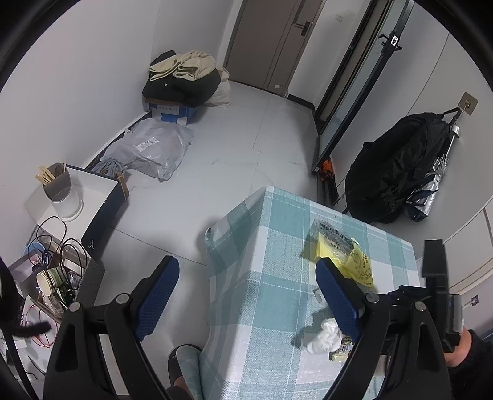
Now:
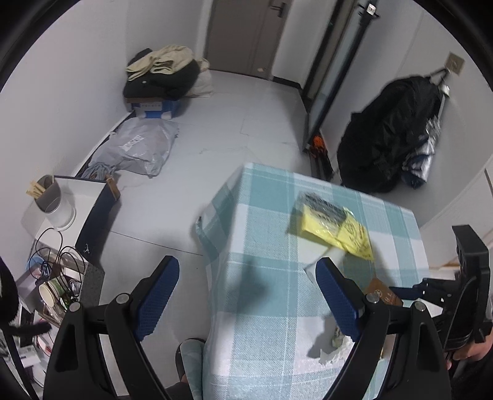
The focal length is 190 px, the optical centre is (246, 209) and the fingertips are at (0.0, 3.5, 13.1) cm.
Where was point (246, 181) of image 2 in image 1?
[266, 204]
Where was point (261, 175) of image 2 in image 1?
[280, 200]
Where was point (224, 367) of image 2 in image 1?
[236, 375]
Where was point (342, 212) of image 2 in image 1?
[350, 242]
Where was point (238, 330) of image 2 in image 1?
[252, 342]
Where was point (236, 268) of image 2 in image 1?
[255, 286]
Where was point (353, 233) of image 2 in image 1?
[358, 262]
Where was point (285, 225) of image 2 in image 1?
[299, 249]
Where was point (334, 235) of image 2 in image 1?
[342, 263]
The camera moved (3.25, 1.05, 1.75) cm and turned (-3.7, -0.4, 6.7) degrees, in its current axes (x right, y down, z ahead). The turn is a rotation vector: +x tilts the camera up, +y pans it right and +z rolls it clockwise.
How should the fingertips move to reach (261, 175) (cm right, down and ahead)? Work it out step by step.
Match in image 1: (280, 200)
Lens distortion: small
With the camera's turn undone = (280, 200) rotated by (3.7, 0.4, -6.7) degrees = (280, 184)
Disparity in x = 280 - 261 = 19 px
Pixels from centre = 280 - 246 = 34 px
Depth = (focal length · move right - pixels from centre · move ahead) / disparity = (190 · 3.25 - 34 · 1.75) / 19 = (617.5 - 59.5) / 19 = 558 / 19 = 29.4 cm
Right of the camera = (x - centre x) · depth / focal length = (261 - 246) · 29.4 / 190 = 2.3 cm
Down from the camera = (y - centre y) · depth / focal length = (175 - 209) · 29.4 / 190 = -5.3 cm
From the fingertips = (right, down, depth) - fingertips = (2.3, -5.3, 29.4) - (0.0, 3.5, 13.1) = (2.3, -8.8, 16.3) cm
Would closing now pinch that exact spot? no
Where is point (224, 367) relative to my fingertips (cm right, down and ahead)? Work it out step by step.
Match in image 1: (236, 375)
Lens distortion: too large to triangulate
Estimated depth ≈ 13.9 cm
Right of the camera ≈ -2.2 cm
Down from the camera ≈ 15.7 cm
From the fingertips = (right, down, depth) - fingertips = (-2.2, 15.7, 13.9) - (0.0, 3.5, 13.1) = (-2.2, 12.2, 0.8) cm
Would closing now pinch that exact spot? no
